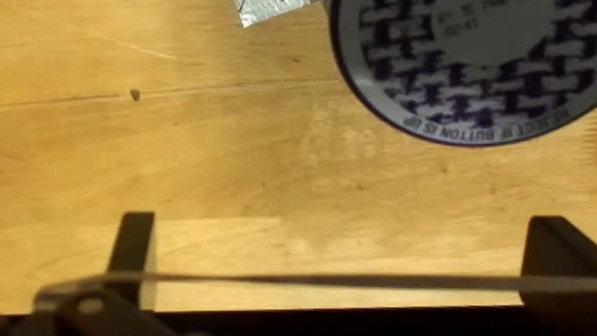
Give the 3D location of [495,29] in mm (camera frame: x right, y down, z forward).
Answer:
(41, -29, 151)

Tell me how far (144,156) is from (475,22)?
228mm

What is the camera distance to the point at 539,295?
0.162m

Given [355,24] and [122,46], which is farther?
[122,46]

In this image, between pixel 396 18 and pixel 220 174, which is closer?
pixel 396 18

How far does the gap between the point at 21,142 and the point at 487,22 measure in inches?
10.48

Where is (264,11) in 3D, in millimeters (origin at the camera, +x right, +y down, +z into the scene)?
(-15, -67, 295)

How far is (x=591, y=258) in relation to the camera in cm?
14.3

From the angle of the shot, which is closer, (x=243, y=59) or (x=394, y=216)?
(x=243, y=59)

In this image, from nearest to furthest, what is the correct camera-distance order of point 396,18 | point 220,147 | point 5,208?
point 396,18
point 220,147
point 5,208

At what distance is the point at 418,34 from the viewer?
152mm

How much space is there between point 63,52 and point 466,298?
0.812 ft

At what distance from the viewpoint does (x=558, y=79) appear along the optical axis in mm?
157

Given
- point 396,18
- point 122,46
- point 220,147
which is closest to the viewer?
point 396,18

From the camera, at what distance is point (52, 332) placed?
11.0cm

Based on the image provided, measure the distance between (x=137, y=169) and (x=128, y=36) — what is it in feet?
0.252

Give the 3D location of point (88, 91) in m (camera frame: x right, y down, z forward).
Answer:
(-0.102, -0.037, 0.323)

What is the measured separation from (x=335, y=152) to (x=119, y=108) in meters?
0.108

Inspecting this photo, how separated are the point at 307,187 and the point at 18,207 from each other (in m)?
0.161

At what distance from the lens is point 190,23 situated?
0.984 ft

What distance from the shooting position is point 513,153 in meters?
0.337

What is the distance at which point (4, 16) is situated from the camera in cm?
30.0

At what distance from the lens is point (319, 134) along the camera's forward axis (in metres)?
0.334
